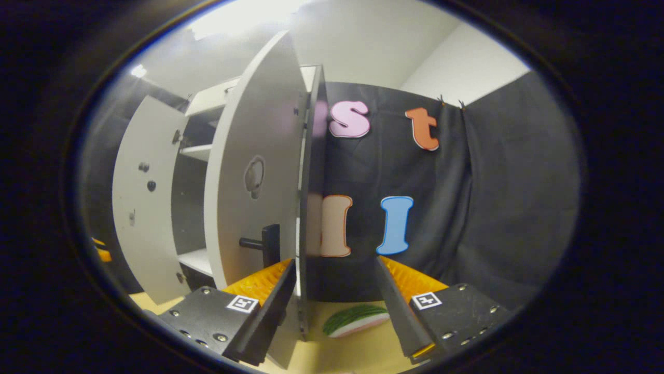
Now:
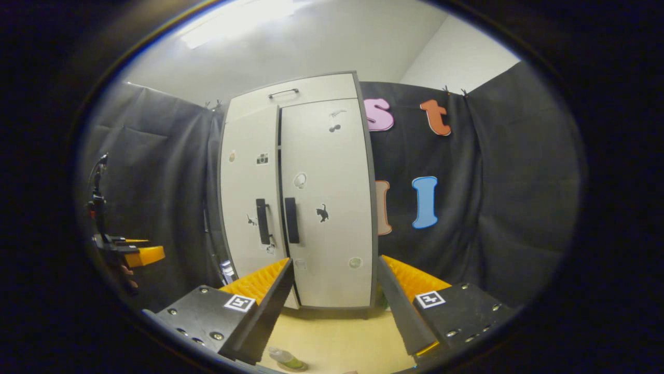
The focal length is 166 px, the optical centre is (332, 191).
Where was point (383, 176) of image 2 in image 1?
[345, 191]
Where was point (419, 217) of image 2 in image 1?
[385, 242]
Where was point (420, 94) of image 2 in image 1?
[409, 101]
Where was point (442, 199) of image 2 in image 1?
[417, 223]
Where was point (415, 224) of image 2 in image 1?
[379, 249]
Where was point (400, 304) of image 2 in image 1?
on the gripper
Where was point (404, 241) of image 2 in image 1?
[364, 267]
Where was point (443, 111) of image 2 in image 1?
[432, 122]
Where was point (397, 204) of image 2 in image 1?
[360, 225]
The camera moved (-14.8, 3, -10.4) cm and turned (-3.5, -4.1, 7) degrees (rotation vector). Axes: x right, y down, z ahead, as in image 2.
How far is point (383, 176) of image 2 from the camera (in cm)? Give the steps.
In image 1: (345, 191)
Lens distortion: small
Without the rotation = (345, 191) rotated by (3.5, 4.1, -7) degrees = (356, 178)
Shift in x = 356 - 383 = -27 px
Pixels from centre = 356 - 332 = 24 px
Depth = (focal length × move right - pixels from centre × move ahead) / shift = (166 × (-14.8) - 24 × (-10.4)) / (-27) = (-2456.8 - (-249.6)) / (-27) = -2207.2 / (-27) = 81.7 cm
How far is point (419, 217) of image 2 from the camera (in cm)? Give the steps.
In image 1: (385, 242)
Lens distortion: too large to triangulate
Depth by eye ≈ 80.7 cm
